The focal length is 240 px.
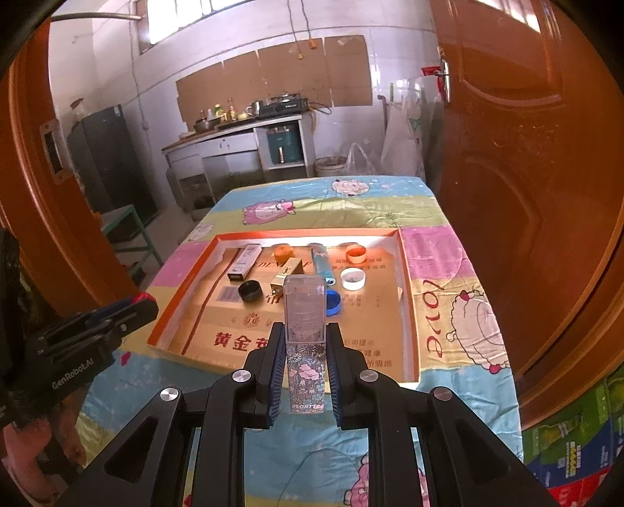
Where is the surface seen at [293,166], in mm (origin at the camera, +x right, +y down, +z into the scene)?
(-108, -736, 1653)

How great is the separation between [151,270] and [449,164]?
6.418ft

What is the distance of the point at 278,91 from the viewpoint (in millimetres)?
1628

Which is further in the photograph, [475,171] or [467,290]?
[475,171]

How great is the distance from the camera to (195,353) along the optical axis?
255 millimetres

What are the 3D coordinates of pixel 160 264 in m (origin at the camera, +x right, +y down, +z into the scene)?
(-1.116, -0.022, 1.577)

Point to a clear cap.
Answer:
(305, 312)

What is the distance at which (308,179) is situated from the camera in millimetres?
612

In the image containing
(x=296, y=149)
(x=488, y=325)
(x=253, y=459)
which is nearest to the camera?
(x=253, y=459)

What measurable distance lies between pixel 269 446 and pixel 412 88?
2226 mm

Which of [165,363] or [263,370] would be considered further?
[165,363]

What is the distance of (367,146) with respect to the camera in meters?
1.307

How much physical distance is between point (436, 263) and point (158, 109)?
282.4cm

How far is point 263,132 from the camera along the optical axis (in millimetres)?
1521

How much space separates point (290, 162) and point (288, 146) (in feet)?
0.394

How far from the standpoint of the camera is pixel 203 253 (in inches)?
14.12

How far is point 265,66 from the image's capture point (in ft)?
4.838

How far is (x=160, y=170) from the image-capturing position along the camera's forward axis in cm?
222.8
